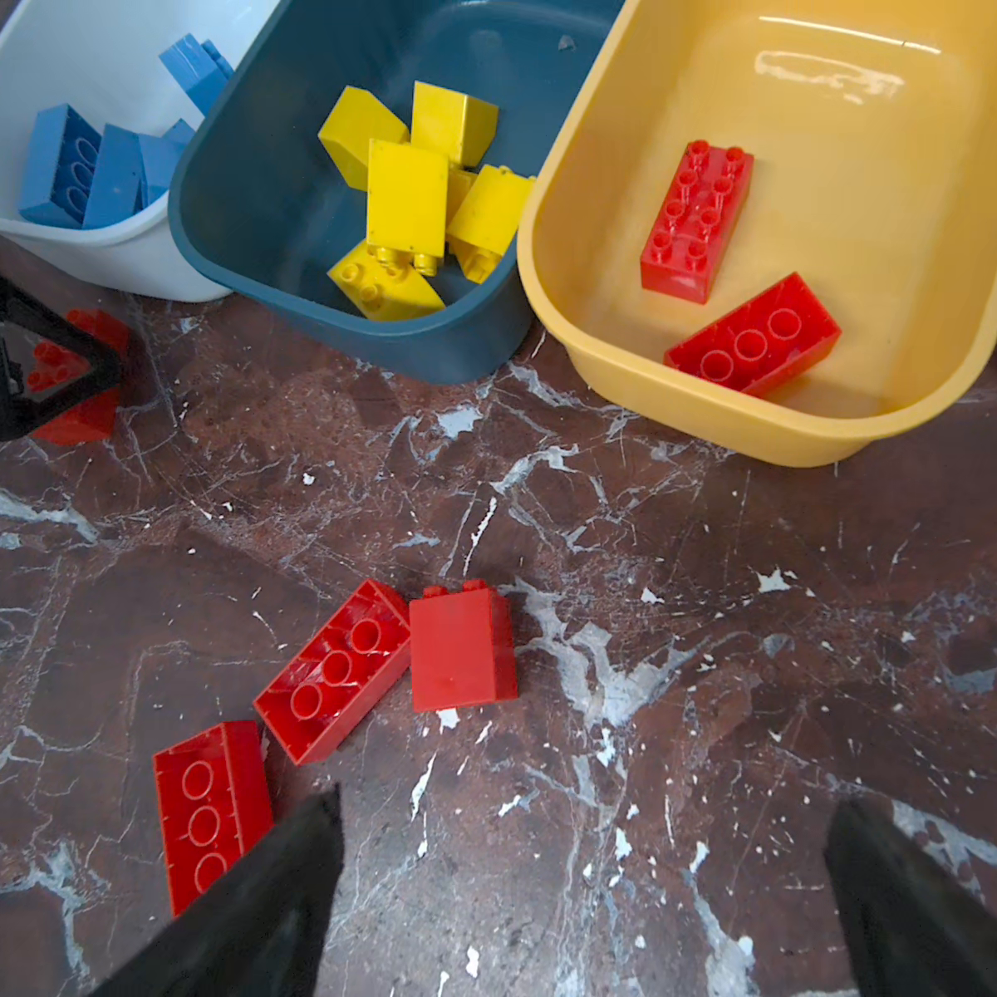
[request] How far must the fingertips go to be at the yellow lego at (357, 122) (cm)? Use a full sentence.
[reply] From the end effector fingertips to the yellow lego at (357, 122) it is 31.6 cm.
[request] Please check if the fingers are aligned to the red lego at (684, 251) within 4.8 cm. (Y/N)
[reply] N.
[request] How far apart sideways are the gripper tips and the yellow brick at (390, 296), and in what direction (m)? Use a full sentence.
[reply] The left/right gap between the gripper fingers and the yellow brick at (390, 296) measures 0.084 m to the left.
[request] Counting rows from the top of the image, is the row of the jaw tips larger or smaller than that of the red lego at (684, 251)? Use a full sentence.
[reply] The row number is larger for the jaw tips.
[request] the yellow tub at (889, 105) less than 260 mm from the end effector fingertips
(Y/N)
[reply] N.
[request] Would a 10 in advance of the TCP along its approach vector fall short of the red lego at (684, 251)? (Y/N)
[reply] N.
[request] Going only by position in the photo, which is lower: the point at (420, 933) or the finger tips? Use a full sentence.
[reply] The point at (420, 933) is lower in the photo.
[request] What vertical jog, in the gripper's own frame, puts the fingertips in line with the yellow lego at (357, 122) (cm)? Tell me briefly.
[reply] Move 12.0 cm up.
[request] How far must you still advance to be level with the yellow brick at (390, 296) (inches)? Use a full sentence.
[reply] For the fingertips to be even with the yellow brick at (390, 296), the arm must advance 8.5 in.
